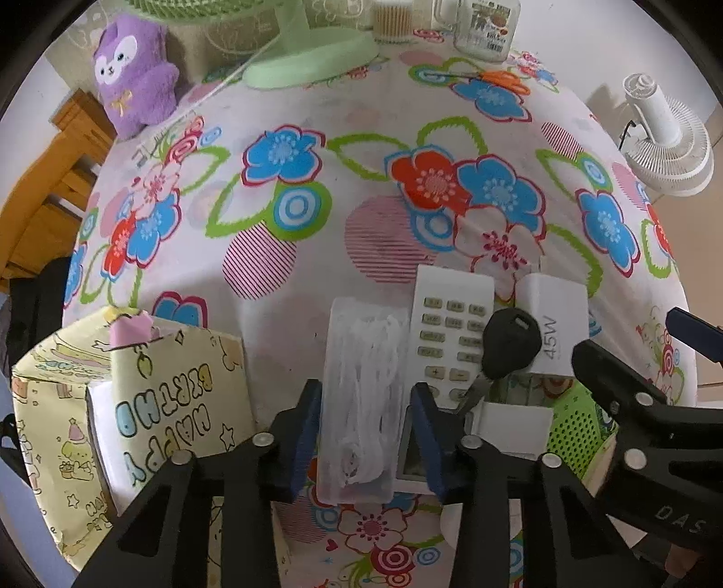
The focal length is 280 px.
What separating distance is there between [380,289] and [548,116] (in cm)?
27.8

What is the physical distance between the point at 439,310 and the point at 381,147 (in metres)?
0.140

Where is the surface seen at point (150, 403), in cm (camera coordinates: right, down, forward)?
(-7.4, 3.0, 7.2)

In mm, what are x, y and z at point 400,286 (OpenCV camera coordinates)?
(21, -17, 162)

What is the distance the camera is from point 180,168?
205 millimetres

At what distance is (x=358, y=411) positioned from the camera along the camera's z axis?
0.386 ft

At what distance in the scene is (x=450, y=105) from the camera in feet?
0.644

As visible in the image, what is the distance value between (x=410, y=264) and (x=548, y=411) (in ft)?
0.380

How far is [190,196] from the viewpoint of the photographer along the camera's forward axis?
194 mm

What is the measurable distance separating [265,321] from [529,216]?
0.196 metres

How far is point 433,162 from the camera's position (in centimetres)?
18.1

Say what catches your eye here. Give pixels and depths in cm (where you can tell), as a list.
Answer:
- gift bag [149, 393]: 7.3 cm
- remote [445, 329]: 13.7 cm
- clear box [356, 407]

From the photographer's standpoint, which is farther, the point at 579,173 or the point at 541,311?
the point at 579,173

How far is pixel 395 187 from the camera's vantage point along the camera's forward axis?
6.99 inches

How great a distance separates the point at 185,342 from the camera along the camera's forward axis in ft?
0.333

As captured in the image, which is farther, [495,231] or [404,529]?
[495,231]

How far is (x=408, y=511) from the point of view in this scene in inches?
5.29

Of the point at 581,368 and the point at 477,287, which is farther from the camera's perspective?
the point at 477,287
